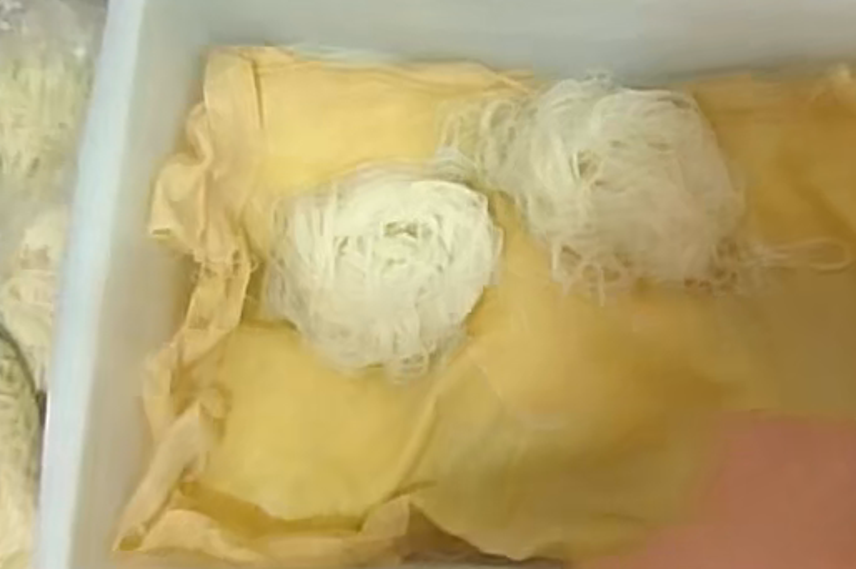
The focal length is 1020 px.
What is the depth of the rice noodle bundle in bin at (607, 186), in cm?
53.7
